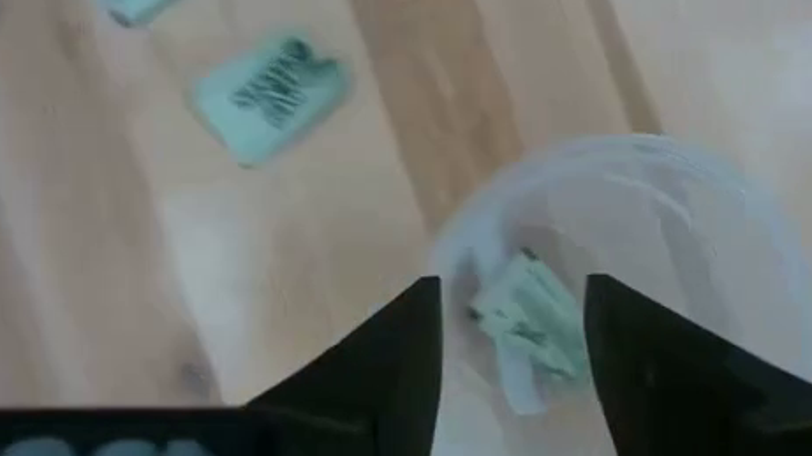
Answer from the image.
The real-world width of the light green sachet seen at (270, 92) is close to 1.8 inches.
